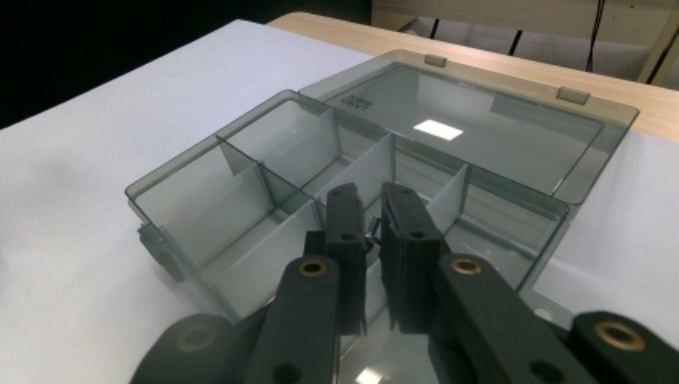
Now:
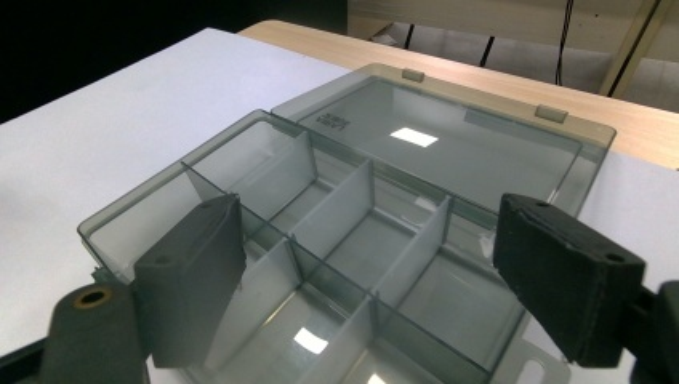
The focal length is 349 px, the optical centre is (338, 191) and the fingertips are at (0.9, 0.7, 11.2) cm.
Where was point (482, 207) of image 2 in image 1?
[499, 174]
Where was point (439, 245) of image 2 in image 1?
[457, 215]
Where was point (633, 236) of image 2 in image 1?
[649, 210]
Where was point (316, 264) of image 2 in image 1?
[338, 223]
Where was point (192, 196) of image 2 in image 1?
[225, 168]
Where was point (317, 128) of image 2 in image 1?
[342, 107]
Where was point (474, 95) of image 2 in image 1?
[497, 79]
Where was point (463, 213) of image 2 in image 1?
[480, 182]
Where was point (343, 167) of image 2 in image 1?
[366, 144]
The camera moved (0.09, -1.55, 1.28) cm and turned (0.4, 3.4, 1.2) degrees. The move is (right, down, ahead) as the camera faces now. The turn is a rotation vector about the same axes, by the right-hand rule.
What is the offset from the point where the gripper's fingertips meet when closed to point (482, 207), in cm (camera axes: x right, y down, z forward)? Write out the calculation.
In image 1: (499, 174)
Lens distortion: small
Corrected for the turn = (499, 174) rotated by (-0.4, -3.4, -1.2) degrees = (474, 174)
Disparity in y = 174 - 207 = -33 px
Pixels from centre = 174 - 191 = -17 px
Depth = (focal length * move down - pixels from centre * move ahead) / disparity = (349 * (-1.55) - (-17) * 1.28) / (-33) = (-540.95 - (-21.76)) / (-33) = -519.19 / (-33) = 15.7 cm
Right of the camera = (x - centre x) * depth / focal length = (482 - 338) * 15.7 / 349 = 6.5 cm
Down from the camera = (y - centre y) * depth / focal length = (207 - 191) * 15.7 / 349 = 0.7 cm
Offset = (right, down, depth) - fingertips = (6.5, 0.7, 15.7) - (0.9, 0.7, 11.2) = (5.6, 0.0, 4.5) cm
If I closed now, would that point be between the fingertips? no
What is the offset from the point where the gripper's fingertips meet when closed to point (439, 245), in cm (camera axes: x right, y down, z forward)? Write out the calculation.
In image 1: (457, 215)
Lens distortion: small
Corrected for the turn = (457, 215) rotated by (-0.4, -3.4, -1.2) degrees = (435, 215)
Disparity in y = 215 - 245 = -30 px
Pixels from centre = 215 - 191 = 24 px
Depth = (focal length * move down - pixels from centre * move ahead) / disparity = (349 * (-1.55) - 24 * 1.28) / (-30) = (-540.95 - 30.72) / (-30) = -571.67 / (-30) = 19.1 cm
Right of the camera = (x - centre x) * depth / focal length = (439 - 338) * 19.1 / 349 = 5.5 cm
Down from the camera = (y - centre y) * depth / focal length = (245 - 191) * 19.1 / 349 = 3.0 cm
Offset = (right, down, depth) - fingertips = (5.5, 3.0, 19.1) - (0.9, 0.7, 11.2) = (4.6, 2.3, 7.9) cm
If I closed now, would that point be between the fingertips? no
